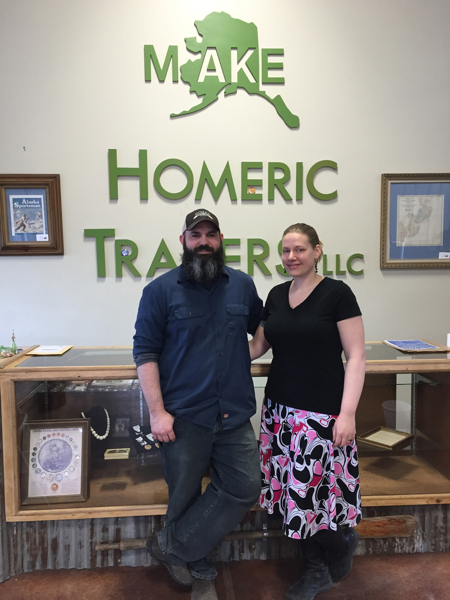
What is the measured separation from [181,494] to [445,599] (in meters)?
1.17

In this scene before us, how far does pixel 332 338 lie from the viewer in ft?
5.11

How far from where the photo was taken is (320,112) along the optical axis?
2611 mm

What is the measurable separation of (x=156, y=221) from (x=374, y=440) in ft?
5.74

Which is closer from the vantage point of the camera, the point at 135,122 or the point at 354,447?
the point at 354,447

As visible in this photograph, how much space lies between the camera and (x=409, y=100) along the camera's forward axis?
265 centimetres

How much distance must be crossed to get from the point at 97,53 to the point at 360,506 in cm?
279

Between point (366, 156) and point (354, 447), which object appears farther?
point (366, 156)

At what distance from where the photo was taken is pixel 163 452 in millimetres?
1683

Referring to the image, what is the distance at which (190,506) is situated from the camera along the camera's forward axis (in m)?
1.72

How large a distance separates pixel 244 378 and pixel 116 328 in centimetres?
124

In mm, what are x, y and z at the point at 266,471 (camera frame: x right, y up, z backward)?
(178, -730, -1750)

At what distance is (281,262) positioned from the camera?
2.68m

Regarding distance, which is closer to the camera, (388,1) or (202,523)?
(202,523)

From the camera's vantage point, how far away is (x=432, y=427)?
2.01 meters

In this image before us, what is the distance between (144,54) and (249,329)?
1.84 m

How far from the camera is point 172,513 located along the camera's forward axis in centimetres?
168

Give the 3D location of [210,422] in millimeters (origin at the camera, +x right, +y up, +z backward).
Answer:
(-57, -474, -1595)

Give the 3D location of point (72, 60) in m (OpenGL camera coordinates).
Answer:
(-0.92, 1.45, -2.48)

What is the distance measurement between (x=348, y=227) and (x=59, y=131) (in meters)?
1.91

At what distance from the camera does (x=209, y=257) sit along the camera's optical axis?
163 centimetres
